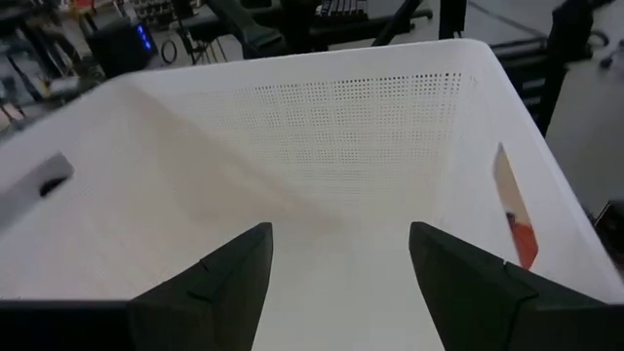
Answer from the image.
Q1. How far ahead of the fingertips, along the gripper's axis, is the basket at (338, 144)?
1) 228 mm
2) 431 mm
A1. 1)

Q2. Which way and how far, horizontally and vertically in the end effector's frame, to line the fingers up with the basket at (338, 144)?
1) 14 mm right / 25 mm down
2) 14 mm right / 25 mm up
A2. 1)

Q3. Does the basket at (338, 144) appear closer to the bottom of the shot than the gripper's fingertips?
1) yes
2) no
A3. 2)

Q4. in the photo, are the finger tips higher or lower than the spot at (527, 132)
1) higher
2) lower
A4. 2)

